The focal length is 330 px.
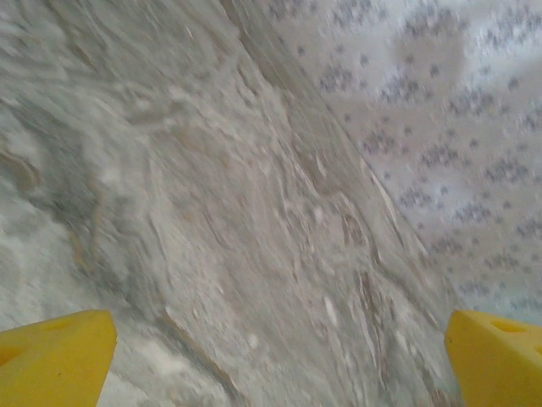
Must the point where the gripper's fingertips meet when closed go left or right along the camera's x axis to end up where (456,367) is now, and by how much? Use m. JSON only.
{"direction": "right", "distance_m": 0.047}

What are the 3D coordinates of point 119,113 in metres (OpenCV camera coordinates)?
(-0.122, -0.071, 0.259)

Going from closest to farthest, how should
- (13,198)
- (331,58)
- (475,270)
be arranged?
(13,198), (331,58), (475,270)

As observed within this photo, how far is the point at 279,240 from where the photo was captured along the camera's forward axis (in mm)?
343

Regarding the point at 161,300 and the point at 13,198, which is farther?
the point at 161,300

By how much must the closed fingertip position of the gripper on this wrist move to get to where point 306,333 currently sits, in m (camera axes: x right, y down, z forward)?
(0.031, 0.095, 0.240)

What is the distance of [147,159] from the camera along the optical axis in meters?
0.265

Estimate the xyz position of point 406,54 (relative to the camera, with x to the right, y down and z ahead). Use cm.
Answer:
(16.3, -18.5, 40.8)

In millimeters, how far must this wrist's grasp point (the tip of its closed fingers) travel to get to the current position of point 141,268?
175

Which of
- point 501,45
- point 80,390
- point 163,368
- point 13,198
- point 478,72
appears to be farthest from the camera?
point 478,72

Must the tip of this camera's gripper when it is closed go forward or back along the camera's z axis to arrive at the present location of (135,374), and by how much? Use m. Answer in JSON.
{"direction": "forward", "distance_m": 0.123}

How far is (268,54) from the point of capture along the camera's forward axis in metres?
0.423

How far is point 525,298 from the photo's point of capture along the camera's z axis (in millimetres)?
581

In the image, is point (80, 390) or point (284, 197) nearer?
point (80, 390)

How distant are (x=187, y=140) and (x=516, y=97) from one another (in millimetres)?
385

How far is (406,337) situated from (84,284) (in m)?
0.417

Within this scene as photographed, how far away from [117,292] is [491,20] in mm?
448

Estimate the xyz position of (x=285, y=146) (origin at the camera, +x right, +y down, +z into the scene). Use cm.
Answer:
(1.3, -6.8, 39.3)

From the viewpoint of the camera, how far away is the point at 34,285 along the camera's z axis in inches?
7.56

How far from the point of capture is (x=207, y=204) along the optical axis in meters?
0.294

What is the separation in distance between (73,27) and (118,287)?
0.200 m

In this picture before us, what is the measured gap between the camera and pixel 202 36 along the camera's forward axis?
0.349 m

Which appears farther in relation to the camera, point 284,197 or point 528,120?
point 528,120

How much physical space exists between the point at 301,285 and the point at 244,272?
7.5 centimetres

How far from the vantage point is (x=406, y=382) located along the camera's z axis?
1.417 ft

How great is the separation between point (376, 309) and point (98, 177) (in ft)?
1.176

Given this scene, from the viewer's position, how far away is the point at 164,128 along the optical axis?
0.934 ft
